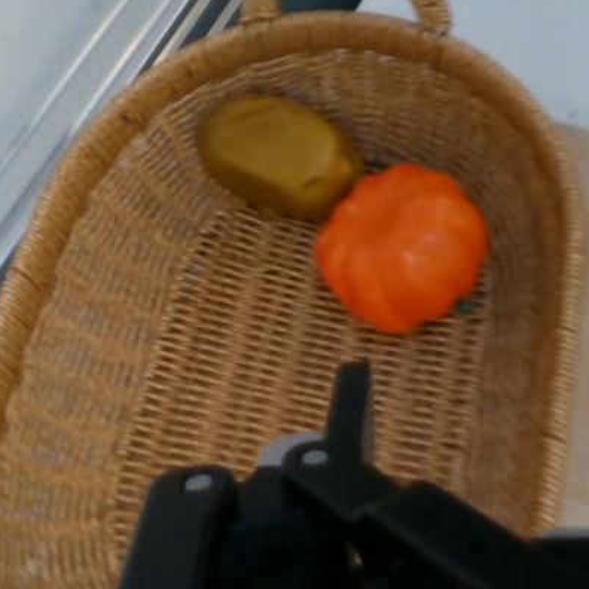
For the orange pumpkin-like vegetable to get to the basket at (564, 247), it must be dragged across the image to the right.
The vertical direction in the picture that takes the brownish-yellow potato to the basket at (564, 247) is down.
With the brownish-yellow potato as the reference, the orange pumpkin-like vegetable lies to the right in the picture.
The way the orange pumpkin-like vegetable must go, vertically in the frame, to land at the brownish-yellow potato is up.
